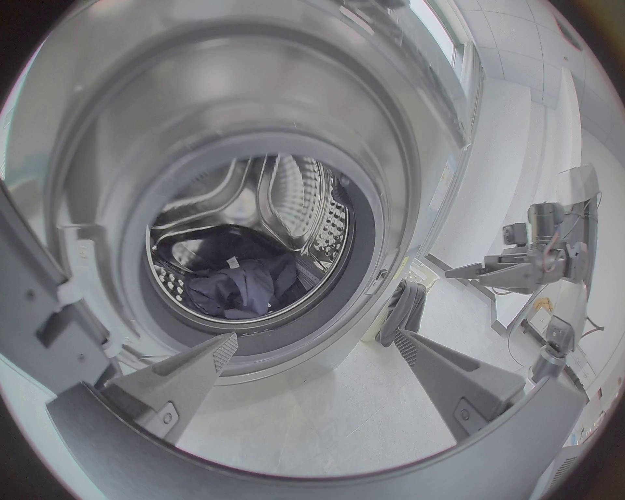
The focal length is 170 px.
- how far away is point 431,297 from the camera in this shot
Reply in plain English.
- It's 47.5 inches away.
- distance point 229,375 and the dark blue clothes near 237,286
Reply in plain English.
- They're about 6.8 inches apart.
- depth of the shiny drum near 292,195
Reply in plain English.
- It's 17.5 inches away.
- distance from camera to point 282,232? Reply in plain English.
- It's roughly 19.1 inches from the lens.
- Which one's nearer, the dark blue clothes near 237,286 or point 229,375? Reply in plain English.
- It looks like point 229,375 is nearer.
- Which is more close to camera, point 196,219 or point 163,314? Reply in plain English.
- point 163,314
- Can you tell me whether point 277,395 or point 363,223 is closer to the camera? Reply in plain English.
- Closer: point 363,223
